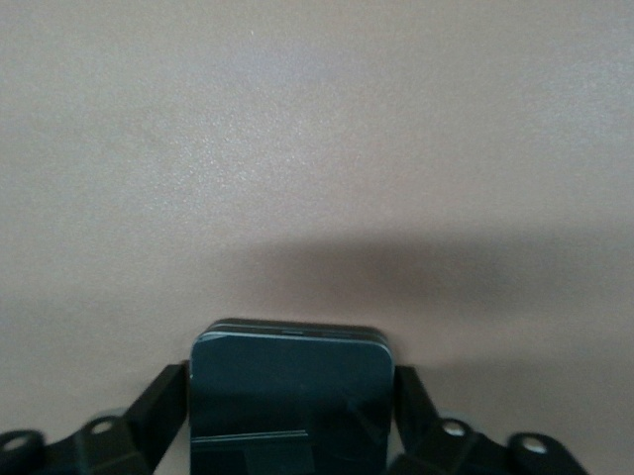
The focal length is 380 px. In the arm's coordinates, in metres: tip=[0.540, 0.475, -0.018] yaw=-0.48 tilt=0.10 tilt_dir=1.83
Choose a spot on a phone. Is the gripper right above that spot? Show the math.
Phone: at (291, 398)
Where the gripper would land: (294, 378)
Error right in the picture ~ 0.003 m
Error up in the picture ~ 0.005 m (measured in the arm's xy plane; from this camera angle, the point appears below the landing spot)
Picture right, in the arm's axes = (cos(yaw), sin(yaw)) = (cos(-0.48), sin(-0.48)) = (0.887, -0.462)
Picture up, in the arm's axes = (-sin(yaw), cos(yaw)) = (0.462, 0.887)
Move = error right * picture right + error up * picture up = 0.003 * (0.887, -0.462) + 0.005 * (0.462, 0.887) = (0.005, 0.003) m
New position = tip + move = (0.540, 0.475) + (0.005, 0.003) = (0.545, 0.478) m
Length of the move = sqrt(0.005**2 + 0.003**2) = 0.006 m
Lined up (within 0.02 m)? 0.006 < 0.02, so yes
